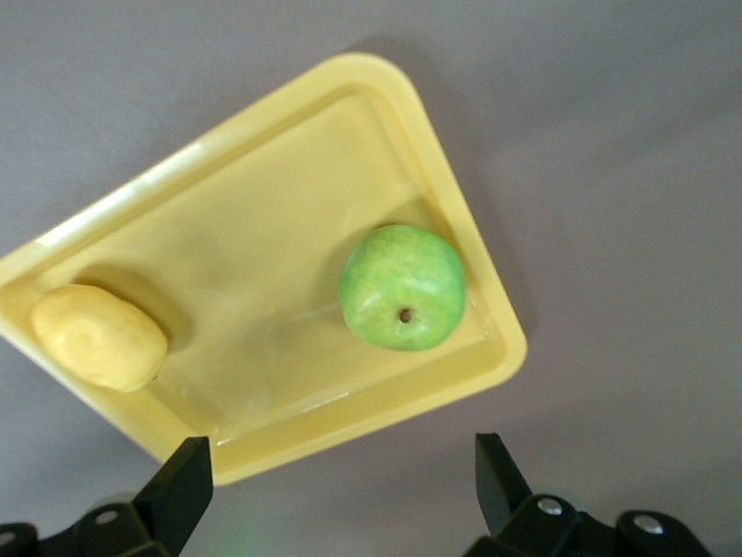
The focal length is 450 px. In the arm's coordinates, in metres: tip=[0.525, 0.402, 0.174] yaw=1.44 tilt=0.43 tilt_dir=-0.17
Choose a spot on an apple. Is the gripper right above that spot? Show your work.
Apple: pixel (402, 283)
Going straight down, the gripper lands at: (356, 273)
Error right in the image ≈ 0.027 m
Error up in the image ≈ 0.000 m
Image right, in the arm's axes = (cos(yaw), sin(yaw)) = (cos(1.44), sin(1.44)) = (0.130, 0.991)
Image up, in the arm's axes = (-sin(yaw), cos(yaw)) = (-0.991, 0.130)
Move = error right × image right + error up × image up = 0.027 × (0.130, 0.991) + 0.000 × (-0.991, 0.130) = (0.004, 0.027) m
New position = tip + move = (0.525, 0.402) + (0.004, 0.027) = (0.529, 0.429) m
Distance to move = √(0.004² + 0.027²) = 0.027 m
Lined up (within 0.02 m)? 0.027 ≥ 0.02, so no
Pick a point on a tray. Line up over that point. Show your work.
Tray: pixel (230, 240)
Going straight down, the gripper lands at: (356, 273)
Error right in the image ≈ -0.092 m
Error up in the image ≈ -0.005 m (measured parallel to the ground, though from here the point appears above the landing spot)
Image right, in the arm's axes = (cos(yaw), sin(yaw)) = (cos(1.44), sin(1.44)) = (0.130, 0.991)
Image up, in the arm's axes = (-sin(yaw), cos(yaw)) = (-0.991, 0.130)
Move = error right × image right + error up × image up = -0.092 × (0.130, 0.991) + (-0.005) × (-0.991, 0.130) = (-0.007, -0.092) m
New position = tip + move = (0.525, 0.402) + (-0.007, -0.092) = (0.518, 0.310) m
Distance to move = √((-0.007)² + (-0.092)²) = 0.092 m
Lined up before moving (within 0.02 m)? 0.092 ≥ 0.02, so no
